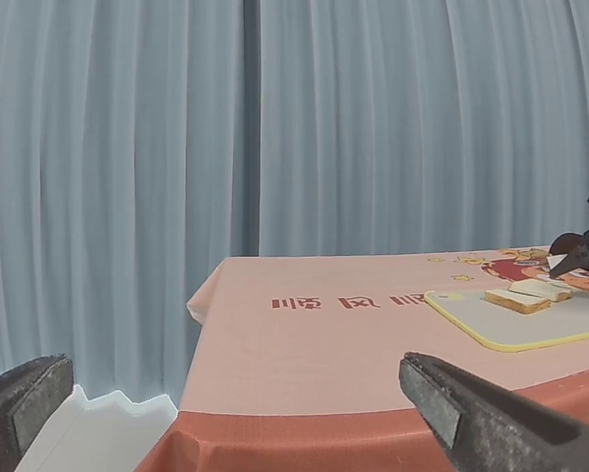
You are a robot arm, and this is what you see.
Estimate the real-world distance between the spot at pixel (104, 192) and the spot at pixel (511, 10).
roughly 75.3 in
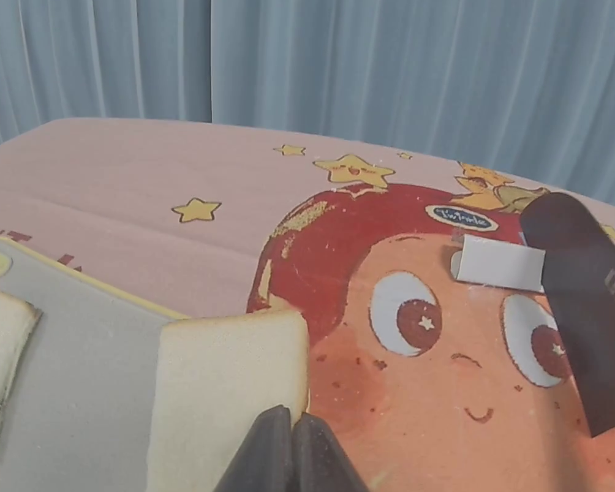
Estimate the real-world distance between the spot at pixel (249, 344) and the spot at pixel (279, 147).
roughly 11.6 in
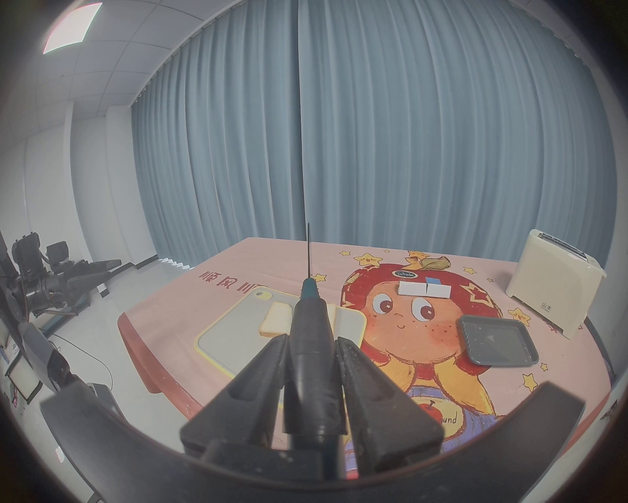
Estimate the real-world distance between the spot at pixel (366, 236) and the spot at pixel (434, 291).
roughly 31.0 in
